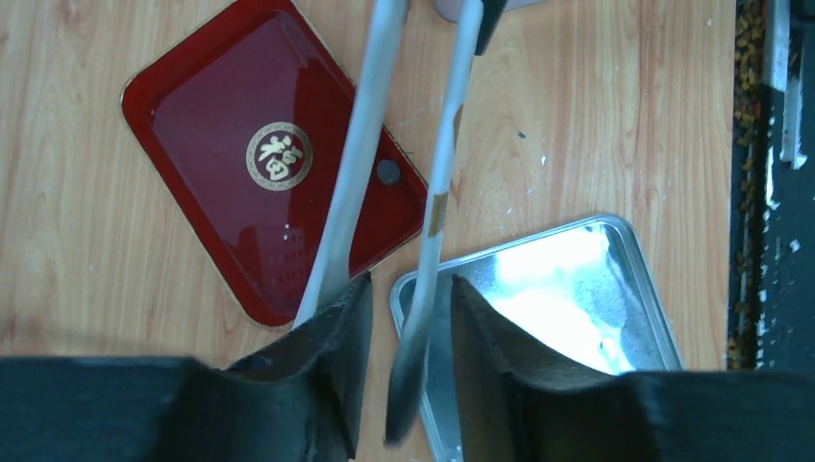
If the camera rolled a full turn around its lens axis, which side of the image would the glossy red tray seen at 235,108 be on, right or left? left
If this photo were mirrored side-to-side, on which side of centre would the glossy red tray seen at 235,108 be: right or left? right
